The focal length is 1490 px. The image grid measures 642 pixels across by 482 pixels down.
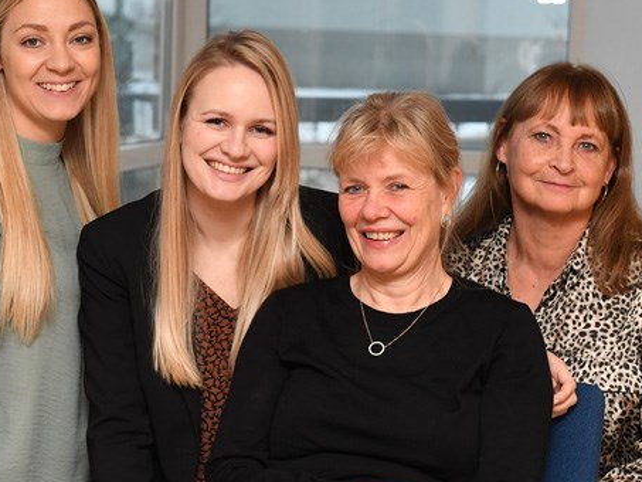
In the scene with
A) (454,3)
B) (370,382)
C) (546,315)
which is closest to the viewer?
(370,382)

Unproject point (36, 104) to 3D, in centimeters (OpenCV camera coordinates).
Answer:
(-48, -23, 248)

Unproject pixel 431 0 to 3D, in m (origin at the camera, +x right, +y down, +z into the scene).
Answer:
(0.51, -1.10, 6.83)

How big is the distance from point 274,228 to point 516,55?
15.1ft

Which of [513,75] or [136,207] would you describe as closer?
[136,207]

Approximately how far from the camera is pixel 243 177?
8.10 feet

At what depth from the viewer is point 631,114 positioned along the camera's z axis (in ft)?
20.9

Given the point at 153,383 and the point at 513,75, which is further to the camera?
the point at 513,75

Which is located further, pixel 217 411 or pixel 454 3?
pixel 454 3

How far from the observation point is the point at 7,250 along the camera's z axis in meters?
2.38

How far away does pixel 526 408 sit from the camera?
2339 millimetres

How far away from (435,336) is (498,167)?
0.67 m

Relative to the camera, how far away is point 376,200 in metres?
2.42

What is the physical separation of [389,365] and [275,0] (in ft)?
15.1

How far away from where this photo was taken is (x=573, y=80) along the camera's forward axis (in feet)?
9.22

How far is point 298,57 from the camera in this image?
682cm

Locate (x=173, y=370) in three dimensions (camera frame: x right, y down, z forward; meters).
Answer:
(-0.24, 0.21, 2.44)

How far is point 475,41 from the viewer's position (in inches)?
271

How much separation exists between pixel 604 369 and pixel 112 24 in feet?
12.4

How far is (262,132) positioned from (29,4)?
453 mm

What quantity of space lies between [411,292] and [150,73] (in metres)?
4.19

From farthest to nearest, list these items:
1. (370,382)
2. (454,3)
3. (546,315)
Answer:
(454,3)
(546,315)
(370,382)

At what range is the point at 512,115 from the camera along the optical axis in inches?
113
